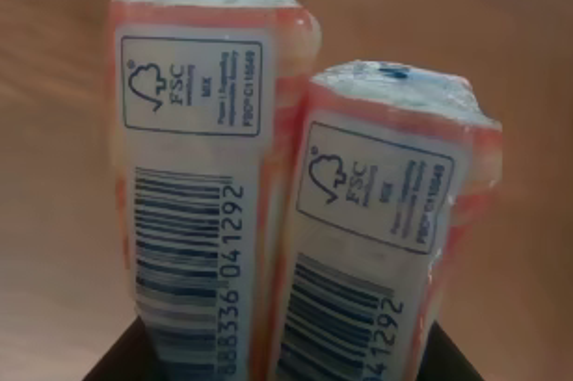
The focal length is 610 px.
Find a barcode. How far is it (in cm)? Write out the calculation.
Location: (332, 309)
Opposite edges: (280, 349), (364, 366)
Apparent span = sqrt((364 - 280)^2 + (366 - 349)^2) = 86 px
Real span ≈ 1.0 cm
Distance = focal length * real span / apparent span = 610 * 1.0 / 86 = 7.1 cm
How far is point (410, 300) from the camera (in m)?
0.065
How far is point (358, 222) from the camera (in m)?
0.066
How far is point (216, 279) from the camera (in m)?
0.070
